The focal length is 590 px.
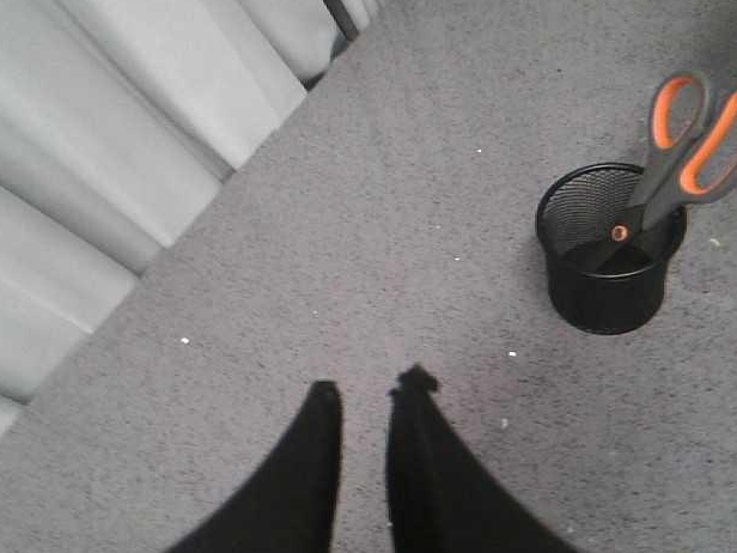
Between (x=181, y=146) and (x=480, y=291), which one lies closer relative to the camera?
(x=480, y=291)

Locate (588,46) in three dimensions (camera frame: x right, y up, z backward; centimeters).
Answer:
(22.0, 23.1, -58.9)

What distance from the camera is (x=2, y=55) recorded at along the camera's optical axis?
422 mm

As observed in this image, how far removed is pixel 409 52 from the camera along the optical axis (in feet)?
2.178

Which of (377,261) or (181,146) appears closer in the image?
(377,261)

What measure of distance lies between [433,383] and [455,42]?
393mm

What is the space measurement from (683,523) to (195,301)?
1.420 ft

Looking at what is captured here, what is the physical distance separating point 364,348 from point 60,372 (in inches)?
12.07

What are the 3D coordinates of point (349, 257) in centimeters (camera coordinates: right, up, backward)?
(-1.7, 1.7, -54.5)

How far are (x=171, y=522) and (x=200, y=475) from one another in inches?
1.51

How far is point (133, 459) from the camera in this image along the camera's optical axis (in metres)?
0.507

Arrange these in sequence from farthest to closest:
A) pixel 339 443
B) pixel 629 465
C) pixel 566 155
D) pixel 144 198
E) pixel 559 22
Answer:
pixel 559 22
pixel 144 198
pixel 566 155
pixel 629 465
pixel 339 443

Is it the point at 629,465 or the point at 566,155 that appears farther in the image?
the point at 566,155

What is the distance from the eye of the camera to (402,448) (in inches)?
3.67

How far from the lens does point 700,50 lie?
1.791 ft

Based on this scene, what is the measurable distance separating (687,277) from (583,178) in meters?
0.119

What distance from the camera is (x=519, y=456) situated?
16.47 inches

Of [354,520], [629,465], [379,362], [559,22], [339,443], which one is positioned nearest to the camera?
[339,443]

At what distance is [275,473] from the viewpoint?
0.262 ft

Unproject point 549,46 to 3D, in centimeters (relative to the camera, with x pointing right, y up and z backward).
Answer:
(18.6, 23.7, -60.4)

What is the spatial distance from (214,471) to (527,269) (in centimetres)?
30.0

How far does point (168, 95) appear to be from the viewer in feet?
1.855

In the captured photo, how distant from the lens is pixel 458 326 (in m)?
0.480
